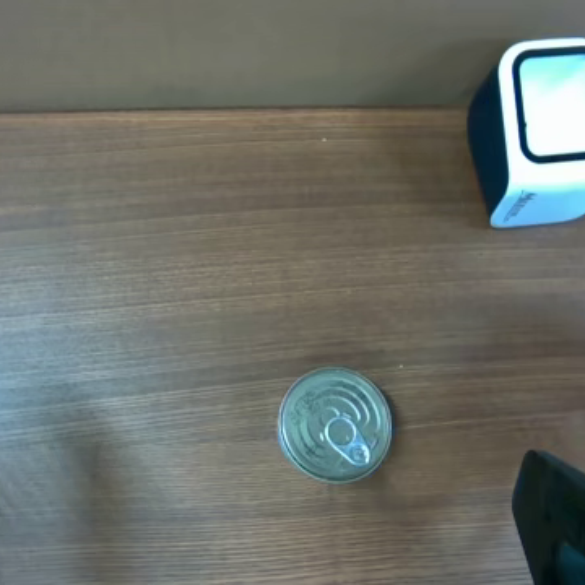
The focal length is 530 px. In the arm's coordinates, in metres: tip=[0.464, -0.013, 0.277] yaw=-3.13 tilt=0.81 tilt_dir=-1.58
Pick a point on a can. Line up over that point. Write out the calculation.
Can: pixel (337, 416)
Going straight down, the gripper lands at: (240, 485)
Error right in the picture ≈ 0.064 m
Error up in the picture ≈ 0.043 m
Picture right, in the arm's axes = (cos(yaw), sin(yaw)) = (cos(-3.13), sin(-3.13)) = (-1.000, -0.012)
Picture up, in the arm's axes = (-sin(yaw), cos(yaw)) = (0.012, -1.000)
Move = error right · picture right + error up · picture up = 0.064 · (-1.000, -0.012) + 0.043 · (0.012, -1.000) = (-0.063, -0.044) m
New position = tip + move = (0.464, -0.013) + (-0.063, -0.044) = (0.401, -0.057) m
Length of the move = √((-0.063)² + (-0.044)²) = 0.077 m
Lined up before the move (within 0.02 m)? 0.077 ≥ 0.02, so no
